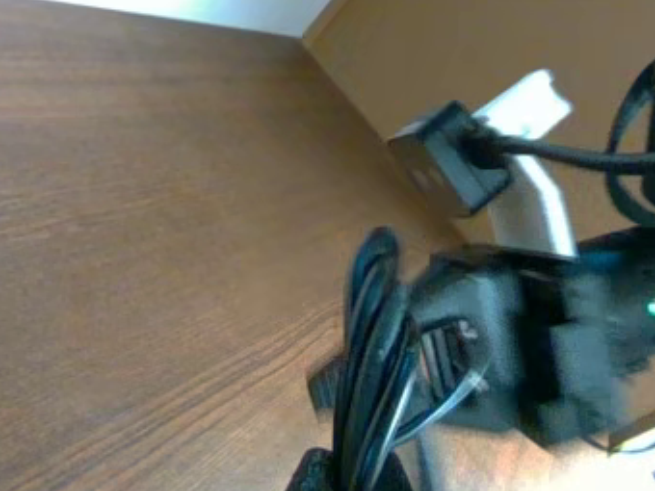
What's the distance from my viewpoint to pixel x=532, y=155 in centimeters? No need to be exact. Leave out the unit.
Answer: 23
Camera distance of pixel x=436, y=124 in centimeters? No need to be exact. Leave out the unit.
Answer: 23
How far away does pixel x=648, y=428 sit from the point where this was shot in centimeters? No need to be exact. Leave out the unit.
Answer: 92
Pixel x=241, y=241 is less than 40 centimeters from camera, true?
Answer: no
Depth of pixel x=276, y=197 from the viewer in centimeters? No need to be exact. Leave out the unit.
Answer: 68
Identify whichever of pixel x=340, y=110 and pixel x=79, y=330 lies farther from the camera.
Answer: pixel x=340, y=110
